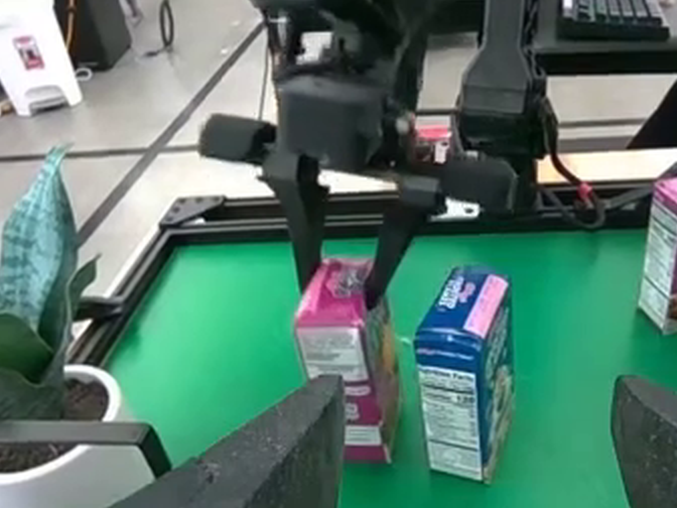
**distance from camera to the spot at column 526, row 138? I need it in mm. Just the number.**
596

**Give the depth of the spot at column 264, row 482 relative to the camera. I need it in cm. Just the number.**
6.9

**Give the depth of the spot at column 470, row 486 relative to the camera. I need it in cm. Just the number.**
41.3

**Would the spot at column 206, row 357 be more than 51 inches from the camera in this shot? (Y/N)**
N

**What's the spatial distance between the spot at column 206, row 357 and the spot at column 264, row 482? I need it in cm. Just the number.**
51.4

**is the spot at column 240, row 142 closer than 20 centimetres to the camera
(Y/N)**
N

